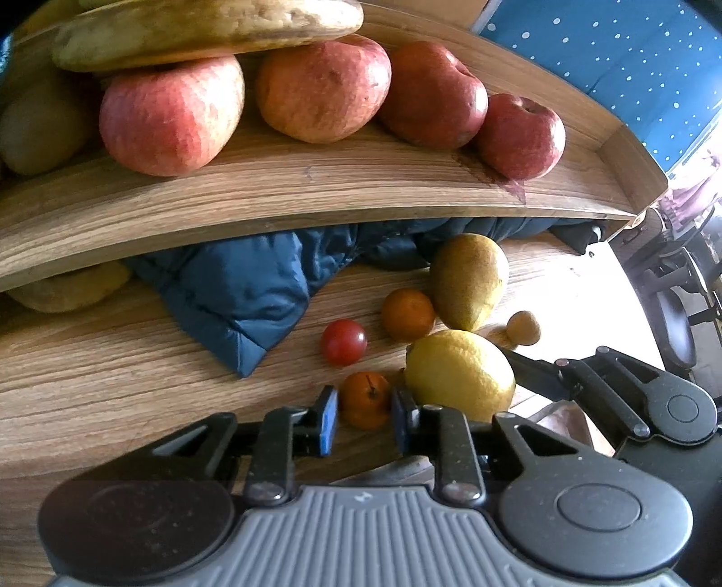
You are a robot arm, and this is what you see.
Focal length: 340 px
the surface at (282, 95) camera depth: 4.7 in
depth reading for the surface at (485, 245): 7.5 in
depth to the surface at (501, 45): 7.1 in
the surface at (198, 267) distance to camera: 5.5 in
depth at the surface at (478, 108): 6.0 in
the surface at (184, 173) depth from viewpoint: 4.5 in
